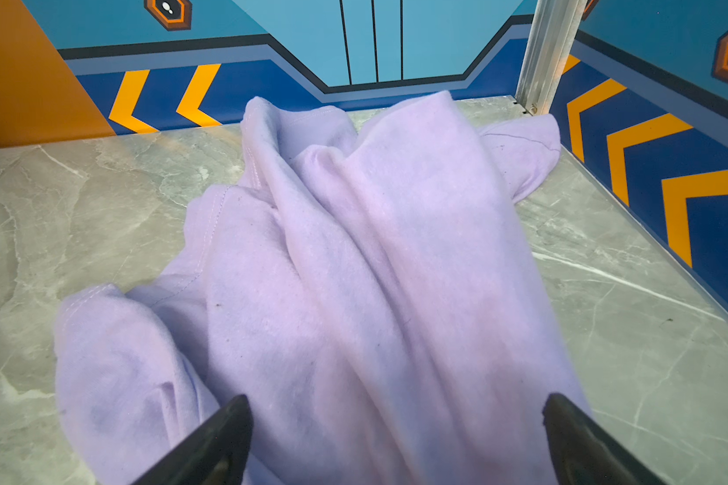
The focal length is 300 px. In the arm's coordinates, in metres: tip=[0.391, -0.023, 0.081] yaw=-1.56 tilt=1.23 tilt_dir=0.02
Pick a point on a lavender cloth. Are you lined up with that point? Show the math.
Lavender cloth: at (350, 297)
Where the gripper would land if lowered vertically: (396, 440)
Error right in the image ≈ -0.023 m
Error up in the image ≈ 0.057 m
Image right, in the arm's axes = (cos(yaw), sin(yaw)) = (cos(-1.56), sin(-1.56)) = (0.011, -1.000)
Image up, in the arm's axes = (-sin(yaw), cos(yaw)) = (1.000, 0.011)
Move = error right × image right + error up × image up = -0.023 × (0.011, -1.000) + 0.057 × (1.000, 0.011) = (0.057, 0.024) m
New position = tip + move = (0.391, -0.023) + (0.057, 0.024) = (0.448, 0.001) m
Length of the move = √(0.057² + 0.024²) = 0.062 m
Lined up (within 0.02 m)? 0.062 ≥ 0.02, so no
